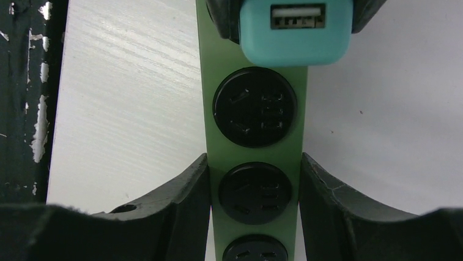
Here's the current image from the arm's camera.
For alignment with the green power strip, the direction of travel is left.
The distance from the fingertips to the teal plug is 4 inches.
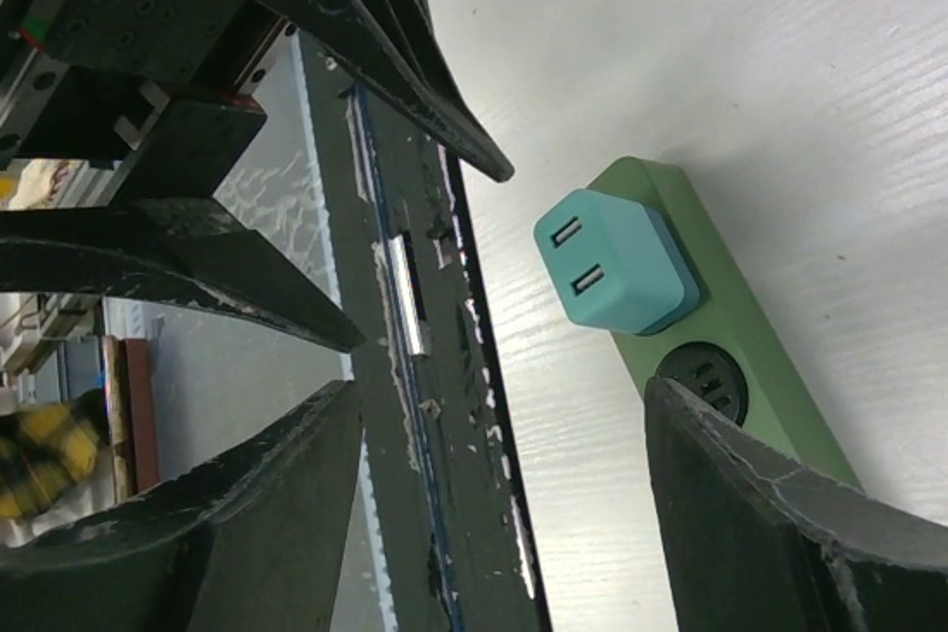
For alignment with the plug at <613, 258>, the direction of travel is right.
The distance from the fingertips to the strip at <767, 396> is 5 inches.
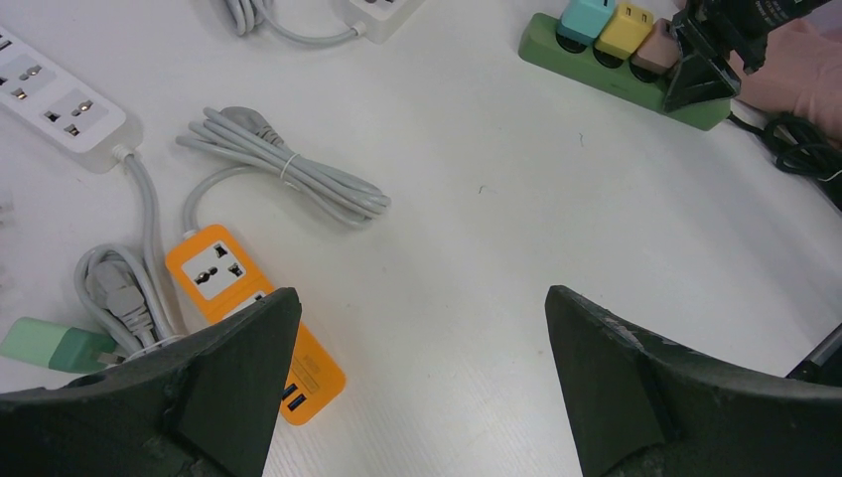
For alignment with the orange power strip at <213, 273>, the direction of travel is left.
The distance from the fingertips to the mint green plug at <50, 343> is 11 inches.
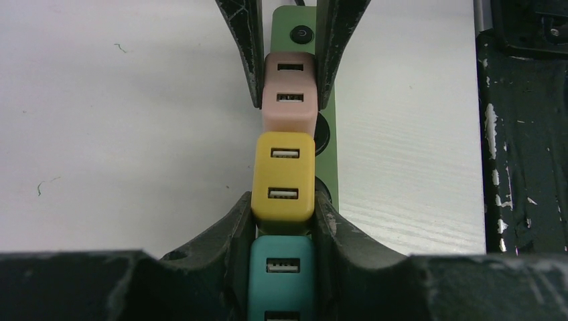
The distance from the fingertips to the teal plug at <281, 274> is 2 inches.
